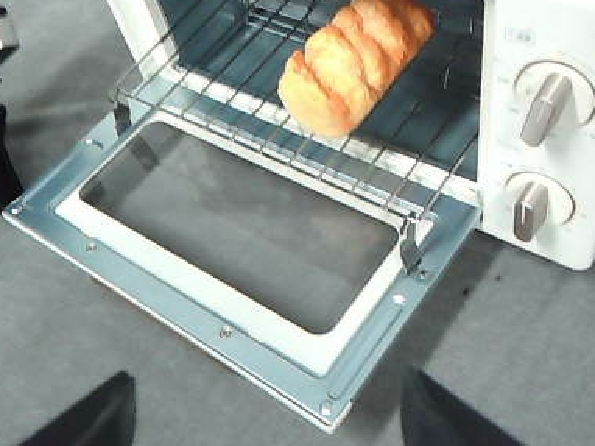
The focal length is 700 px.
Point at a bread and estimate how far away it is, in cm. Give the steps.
Pixel: (332, 84)
Edges: (296, 118), (414, 0)
Apparent span = √((414 − 296)² + (118 − 0)²) = 167 px
Real span ≈ 10.0 cm
Depth = focal length × real span / apparent span = 700 × 10.0 / 167 = 41.9 cm
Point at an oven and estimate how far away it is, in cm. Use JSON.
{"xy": [287, 245], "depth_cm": 49.2}
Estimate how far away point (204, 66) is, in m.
0.558
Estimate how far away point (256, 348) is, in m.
0.406
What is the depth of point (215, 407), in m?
0.430
